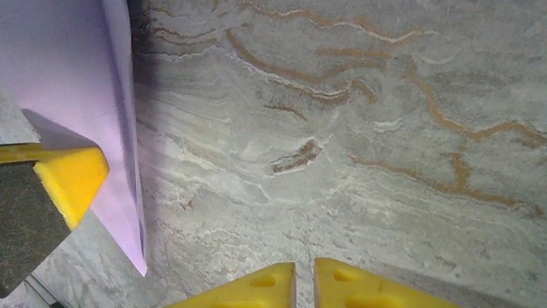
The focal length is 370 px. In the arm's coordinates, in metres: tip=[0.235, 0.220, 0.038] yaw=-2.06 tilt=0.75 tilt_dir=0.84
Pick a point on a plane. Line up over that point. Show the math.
Plane: at (66, 54)
Spot straight below the gripper: (359, 239)
Error right in the picture ≈ -0.140 m
Error up in the picture ≈ 0.053 m
Picture right, in the arm's axes = (cos(yaw), sin(yaw)) = (cos(-2.06), sin(-2.06)) = (-0.470, -0.883)
Picture up, in the arm's axes = (-sin(yaw), cos(yaw)) = (0.883, -0.470)
Move = error right · picture right + error up · picture up = -0.140 · (-0.470, -0.883) + 0.053 · (0.883, -0.470) = (0.113, 0.099) m
Target = tip + move = (0.235, 0.220) + (0.113, 0.099) = (0.348, 0.319) m
Distance to move = √(0.113² + 0.099²) = 0.150 m
Lined up to begin with (within 0.02 m)? 0.150 ≥ 0.02, so no
